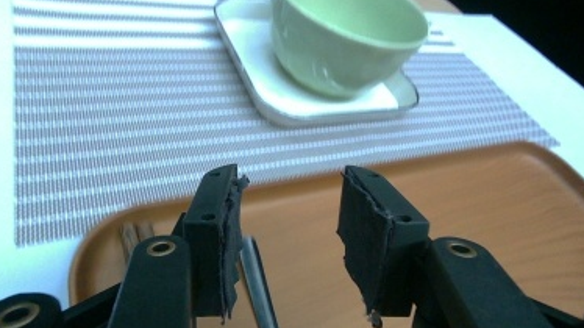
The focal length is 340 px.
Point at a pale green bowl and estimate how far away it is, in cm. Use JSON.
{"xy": [347, 38], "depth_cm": 20.8}
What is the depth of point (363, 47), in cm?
21.1
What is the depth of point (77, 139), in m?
0.193
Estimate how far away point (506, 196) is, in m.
0.258
